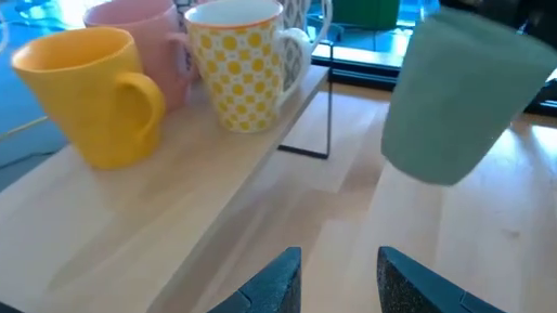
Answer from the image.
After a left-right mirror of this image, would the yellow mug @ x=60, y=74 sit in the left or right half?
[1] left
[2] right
[2]
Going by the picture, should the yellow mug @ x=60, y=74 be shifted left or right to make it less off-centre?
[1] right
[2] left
[1]
